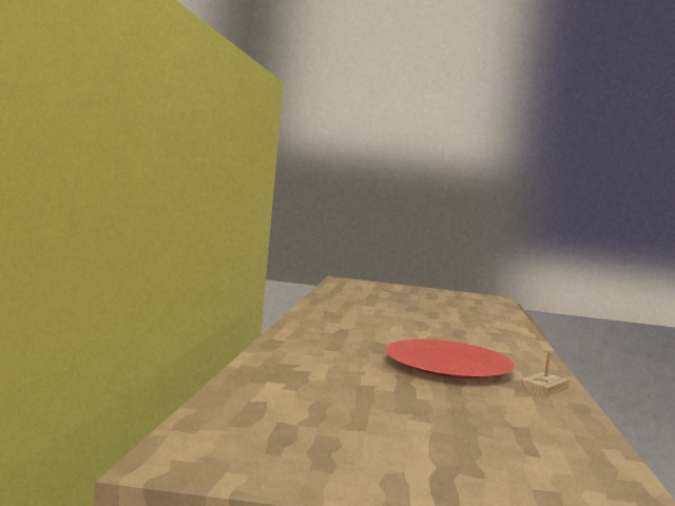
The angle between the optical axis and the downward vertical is 84 deg.
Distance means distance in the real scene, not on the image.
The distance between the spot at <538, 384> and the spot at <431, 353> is 0.21 metres.
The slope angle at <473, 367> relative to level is 0 deg.
